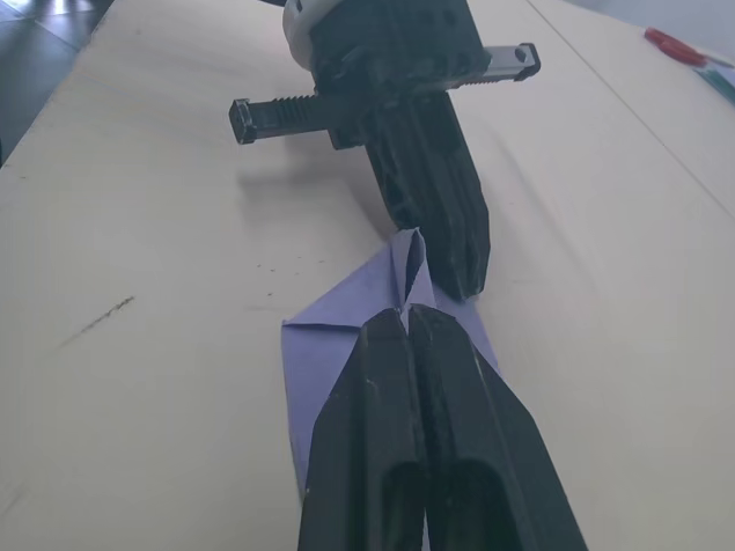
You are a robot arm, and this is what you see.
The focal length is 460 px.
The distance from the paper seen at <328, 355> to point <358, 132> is eight centimetres.
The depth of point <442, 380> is seven centimetres.
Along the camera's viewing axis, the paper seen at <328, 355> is thirteen centimetres out.
